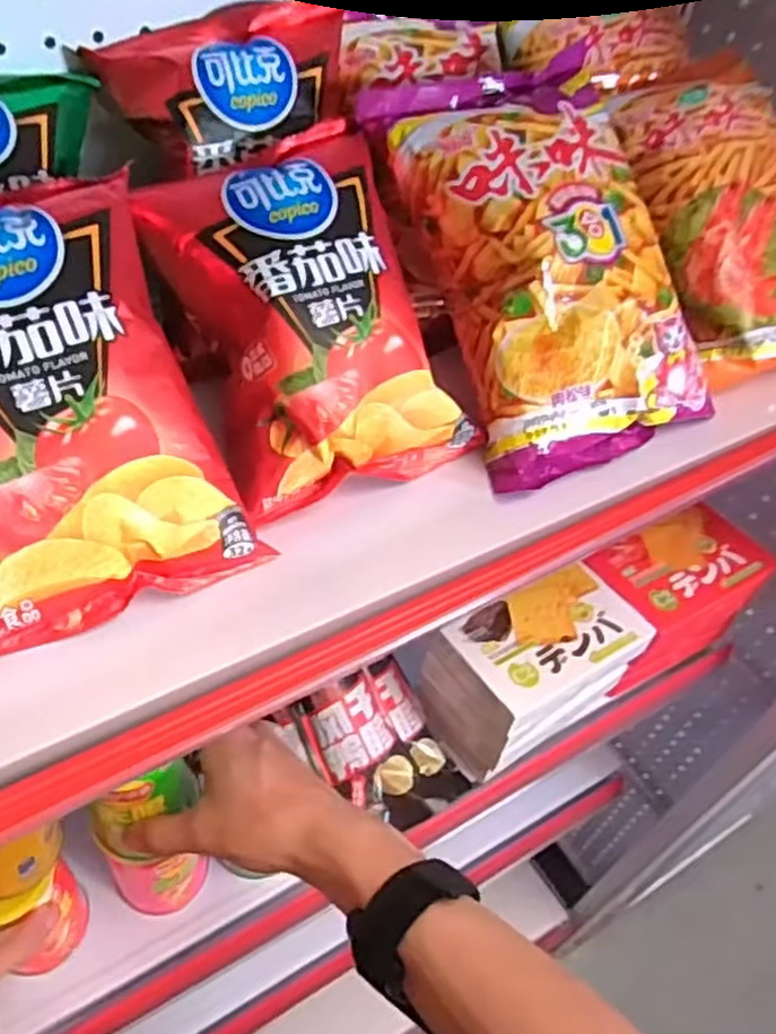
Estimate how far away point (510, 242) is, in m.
0.375
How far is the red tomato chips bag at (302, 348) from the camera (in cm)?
37.4
